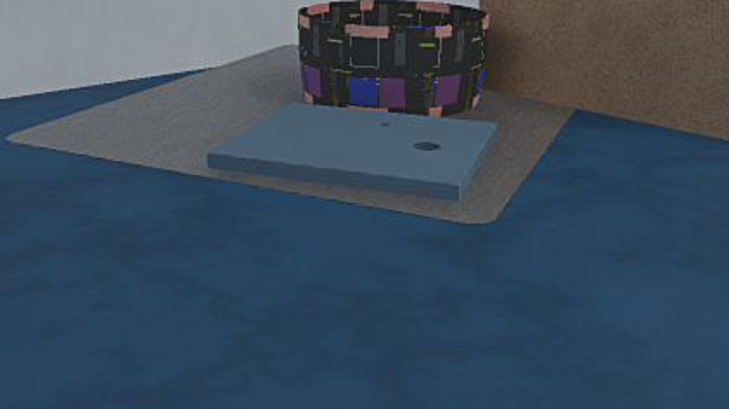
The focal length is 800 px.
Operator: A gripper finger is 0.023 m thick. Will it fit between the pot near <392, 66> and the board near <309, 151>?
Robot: No.
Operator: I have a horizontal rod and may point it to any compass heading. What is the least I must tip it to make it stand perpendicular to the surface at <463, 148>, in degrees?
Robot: 90 degrees.
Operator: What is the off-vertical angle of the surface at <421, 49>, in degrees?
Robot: 1 degree.
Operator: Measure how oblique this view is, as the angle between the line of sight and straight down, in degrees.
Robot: 68 degrees.
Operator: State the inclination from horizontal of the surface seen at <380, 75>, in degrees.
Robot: 86 degrees.
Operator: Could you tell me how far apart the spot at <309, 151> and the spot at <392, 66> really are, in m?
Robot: 0.113 m.
